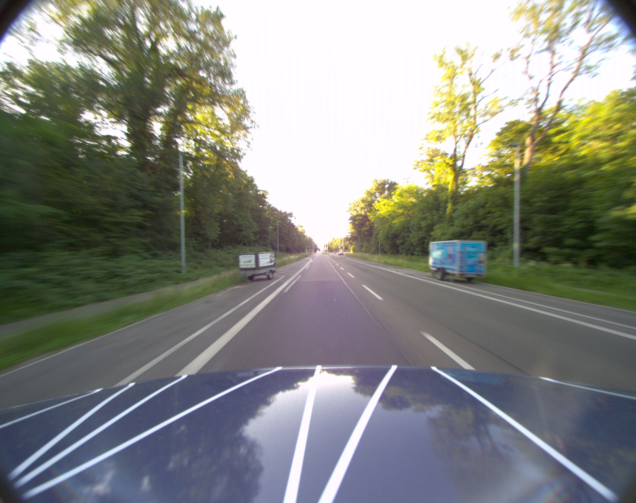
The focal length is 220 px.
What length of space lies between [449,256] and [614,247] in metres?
10.5

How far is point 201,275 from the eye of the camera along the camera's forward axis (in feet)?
52.4

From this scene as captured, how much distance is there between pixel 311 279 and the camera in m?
13.2

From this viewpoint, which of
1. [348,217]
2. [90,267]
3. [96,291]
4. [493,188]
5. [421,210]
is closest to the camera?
[96,291]

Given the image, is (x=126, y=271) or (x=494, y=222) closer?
(x=126, y=271)

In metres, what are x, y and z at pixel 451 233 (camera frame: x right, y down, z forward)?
(12.68, -2.00, 21.48)

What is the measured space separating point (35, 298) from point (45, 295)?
0.25 m

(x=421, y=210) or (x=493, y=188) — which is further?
(x=421, y=210)

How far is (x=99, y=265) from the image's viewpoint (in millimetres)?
10517

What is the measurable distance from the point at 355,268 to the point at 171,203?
1527cm

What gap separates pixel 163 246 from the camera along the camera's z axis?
17335 mm

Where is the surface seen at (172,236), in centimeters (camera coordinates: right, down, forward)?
(-1271, -153, 1934)

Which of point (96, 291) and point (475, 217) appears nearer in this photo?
point (96, 291)

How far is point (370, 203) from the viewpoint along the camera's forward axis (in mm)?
58537

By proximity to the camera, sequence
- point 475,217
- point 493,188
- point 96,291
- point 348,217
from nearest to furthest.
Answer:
1. point 96,291
2. point 475,217
3. point 493,188
4. point 348,217

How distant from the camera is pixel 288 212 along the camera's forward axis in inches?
2996

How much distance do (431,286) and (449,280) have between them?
3.24 m

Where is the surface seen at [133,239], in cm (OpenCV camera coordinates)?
(-1188, -94, 1425)

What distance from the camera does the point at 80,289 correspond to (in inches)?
328

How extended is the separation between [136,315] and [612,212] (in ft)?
63.1

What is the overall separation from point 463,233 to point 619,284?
1337cm

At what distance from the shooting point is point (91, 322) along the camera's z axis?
5129mm

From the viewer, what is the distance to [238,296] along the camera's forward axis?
355 inches
